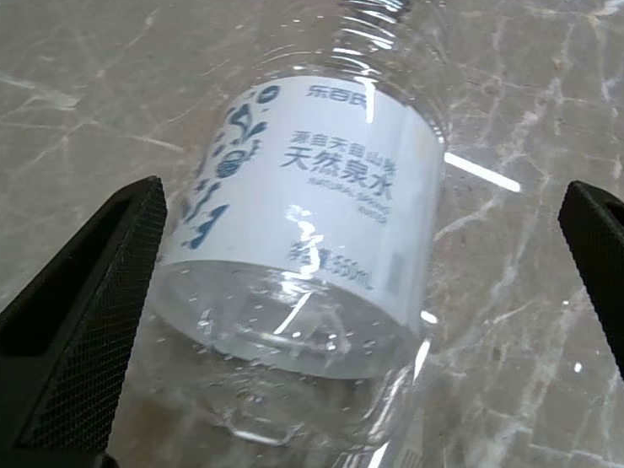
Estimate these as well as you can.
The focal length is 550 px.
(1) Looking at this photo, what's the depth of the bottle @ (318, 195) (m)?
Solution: 0.112 m
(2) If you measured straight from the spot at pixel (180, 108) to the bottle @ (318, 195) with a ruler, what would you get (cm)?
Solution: 11.7 cm
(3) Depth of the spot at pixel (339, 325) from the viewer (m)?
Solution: 0.109 m
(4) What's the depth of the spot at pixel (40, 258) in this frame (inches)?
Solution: 6.8 in
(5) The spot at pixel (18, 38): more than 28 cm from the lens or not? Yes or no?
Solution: no
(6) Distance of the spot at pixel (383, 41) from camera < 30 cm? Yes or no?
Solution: yes
